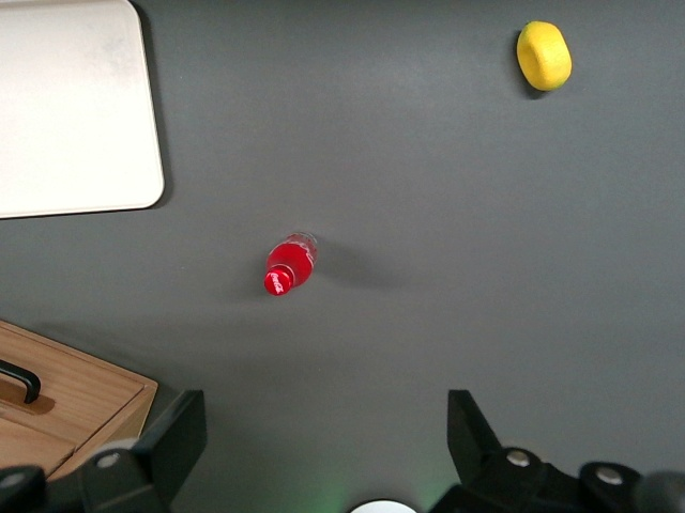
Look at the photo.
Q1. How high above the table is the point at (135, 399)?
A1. 2.1 in

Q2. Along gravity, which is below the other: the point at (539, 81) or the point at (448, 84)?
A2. the point at (448, 84)

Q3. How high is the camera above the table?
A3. 22.8 in

